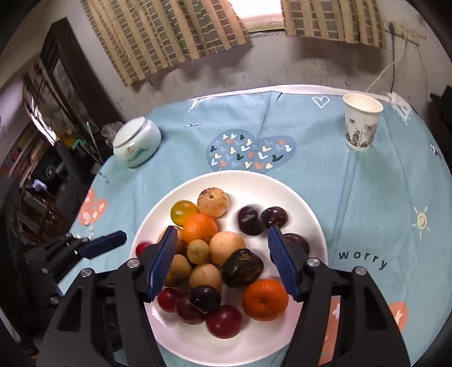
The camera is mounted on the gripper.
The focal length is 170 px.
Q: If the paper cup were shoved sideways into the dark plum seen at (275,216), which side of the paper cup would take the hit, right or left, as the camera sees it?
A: left
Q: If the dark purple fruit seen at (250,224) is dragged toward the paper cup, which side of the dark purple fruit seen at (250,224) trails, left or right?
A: left
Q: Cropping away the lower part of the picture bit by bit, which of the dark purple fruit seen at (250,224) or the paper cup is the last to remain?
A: the paper cup
